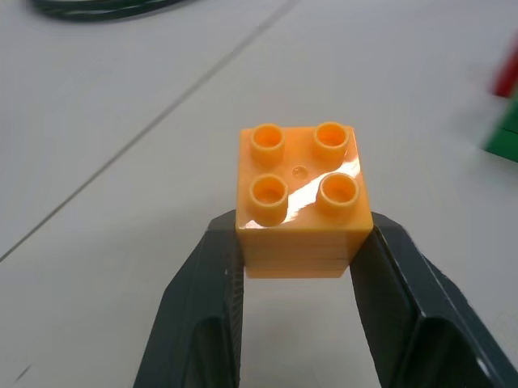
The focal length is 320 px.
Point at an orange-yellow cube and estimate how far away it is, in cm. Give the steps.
Pixel: (304, 218)
Endpoints: (237, 200), (367, 200)
Size in the image = 367 - 237 = 130 px
Actual size ≈ 3.3 cm
Distance from the camera = focal length · actual size / size in the image = 320 · 3.3 / 130 = 8.1 cm
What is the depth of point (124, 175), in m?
0.196
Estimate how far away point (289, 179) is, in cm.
8.3
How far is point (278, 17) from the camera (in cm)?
32.1
